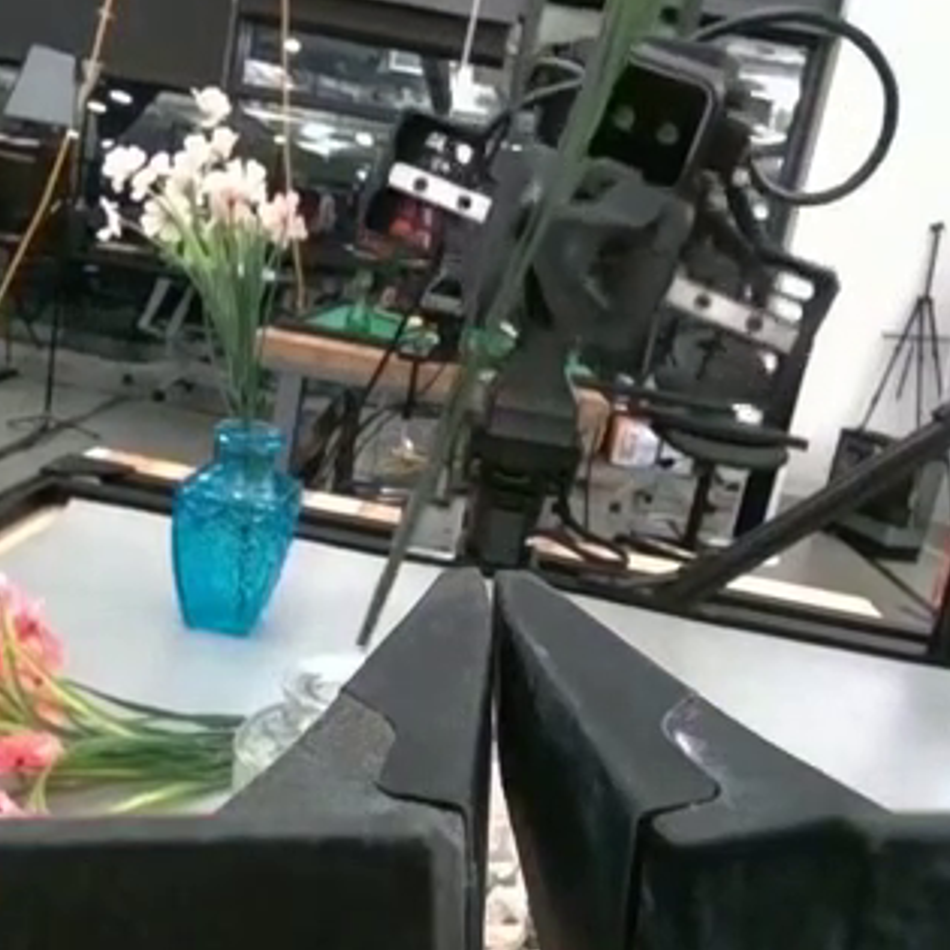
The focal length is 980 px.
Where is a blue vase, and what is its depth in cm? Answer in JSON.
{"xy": [239, 499], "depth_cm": 60.9}
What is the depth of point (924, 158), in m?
4.660
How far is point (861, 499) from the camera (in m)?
0.785
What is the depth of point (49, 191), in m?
4.140
